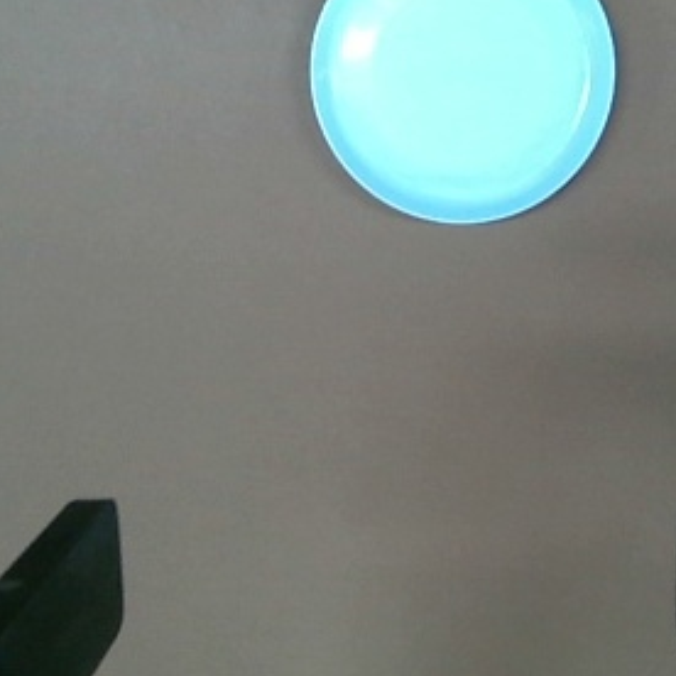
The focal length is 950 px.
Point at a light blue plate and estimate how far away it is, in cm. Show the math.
Pixel: (464, 42)
Opposite edges: (312, 69), (613, 69)
Size in pixels = 613 - 312 = 301 px
Physical size ≈ 18.4 cm
Depth = focal length * physical size / size in pixels = 950 * 18.4 / 301 = 58.1 cm
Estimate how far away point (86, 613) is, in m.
0.139
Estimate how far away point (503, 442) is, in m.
0.619
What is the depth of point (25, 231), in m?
0.604
